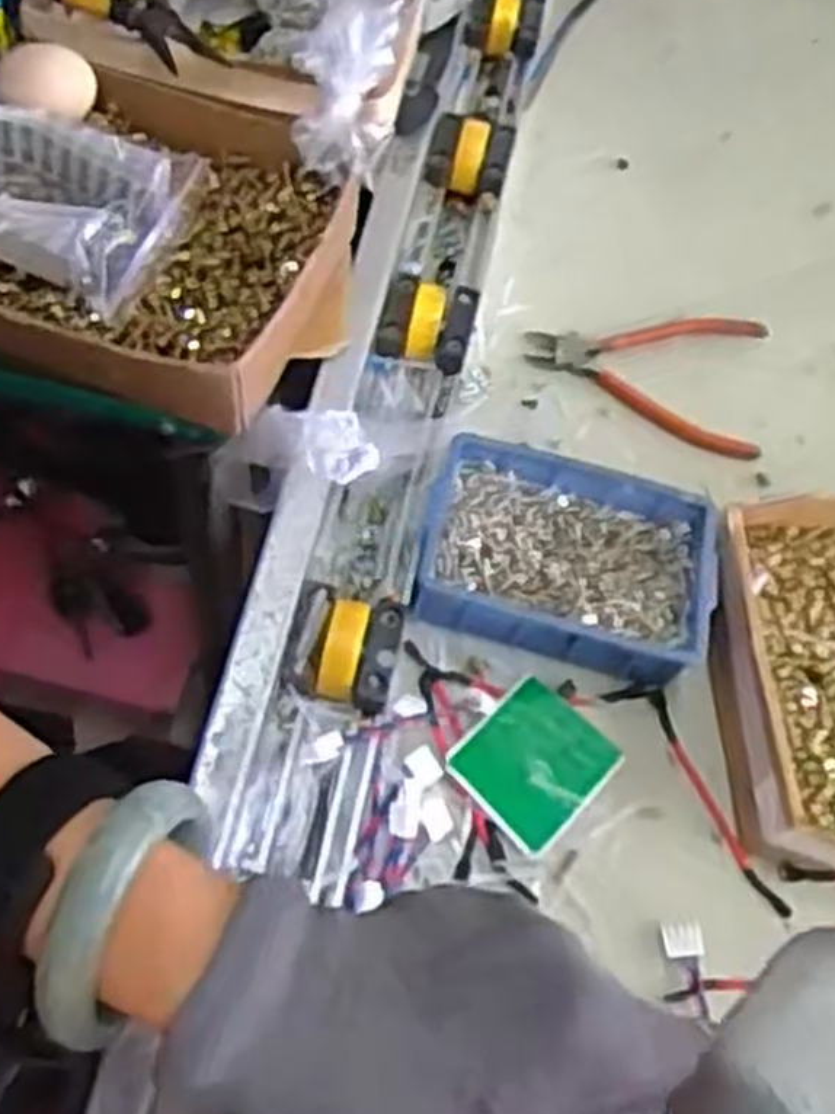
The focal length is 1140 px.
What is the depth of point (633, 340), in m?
0.710
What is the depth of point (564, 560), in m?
0.588
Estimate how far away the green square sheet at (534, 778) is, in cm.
57.2
